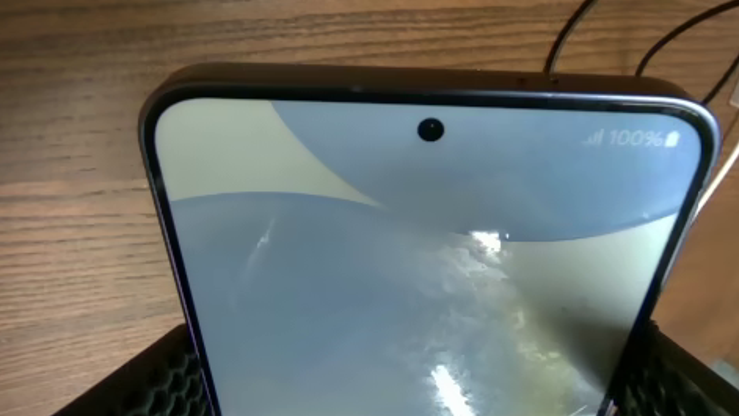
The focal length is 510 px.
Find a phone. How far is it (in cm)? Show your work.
Pixel: (422, 229)
Opposite edges: (171, 259), (672, 259)
Apparent span = 672 - 171 = 501 px
Actual span ≈ 7.3 cm
Depth = focal length * actual span / apparent span = 510 * 7.3 / 501 = 7.4 cm
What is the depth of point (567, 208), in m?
0.069
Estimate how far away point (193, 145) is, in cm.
6.4
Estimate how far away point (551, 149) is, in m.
0.064
